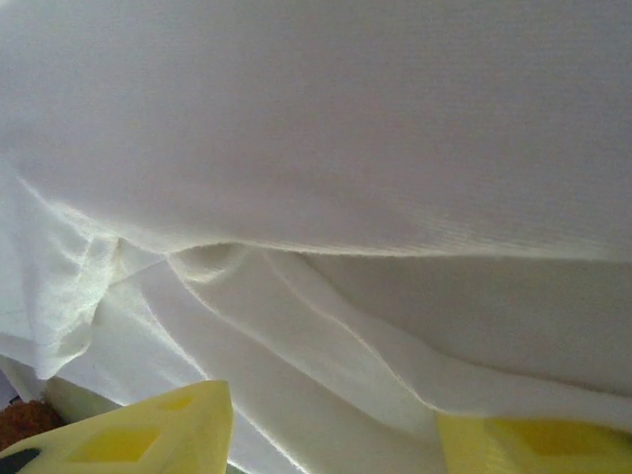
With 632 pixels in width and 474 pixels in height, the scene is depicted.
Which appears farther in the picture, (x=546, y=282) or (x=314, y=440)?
(x=314, y=440)

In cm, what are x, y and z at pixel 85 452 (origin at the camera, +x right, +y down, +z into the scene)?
(-3.5, 3.3, 6.7)

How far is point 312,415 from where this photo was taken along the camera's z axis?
11.6 cm

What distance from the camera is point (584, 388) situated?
0.234 ft

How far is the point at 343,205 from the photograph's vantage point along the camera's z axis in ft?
0.273

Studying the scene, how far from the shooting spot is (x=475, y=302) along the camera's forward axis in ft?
0.251

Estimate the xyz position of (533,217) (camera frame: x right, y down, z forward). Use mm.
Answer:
(33, -3, 64)

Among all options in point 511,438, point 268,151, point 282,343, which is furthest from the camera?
point 282,343

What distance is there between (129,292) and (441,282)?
0.370ft

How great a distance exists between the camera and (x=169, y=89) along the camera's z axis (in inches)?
3.87

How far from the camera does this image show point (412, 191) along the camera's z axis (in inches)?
2.93

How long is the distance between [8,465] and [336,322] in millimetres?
62

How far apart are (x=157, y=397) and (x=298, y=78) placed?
0.065 metres

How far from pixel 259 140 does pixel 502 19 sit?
0.051 meters

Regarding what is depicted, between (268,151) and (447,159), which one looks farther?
(268,151)

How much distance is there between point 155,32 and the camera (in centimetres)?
9.3

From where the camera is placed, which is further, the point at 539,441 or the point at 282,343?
the point at 282,343

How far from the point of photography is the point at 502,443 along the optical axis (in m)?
0.063

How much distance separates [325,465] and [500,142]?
0.094 m

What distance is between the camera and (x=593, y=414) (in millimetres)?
68

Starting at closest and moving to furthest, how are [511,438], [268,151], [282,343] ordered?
[511,438] < [268,151] < [282,343]

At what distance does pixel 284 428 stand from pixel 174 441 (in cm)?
5.7

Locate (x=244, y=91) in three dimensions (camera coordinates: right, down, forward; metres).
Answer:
(-0.014, -0.029, 0.087)
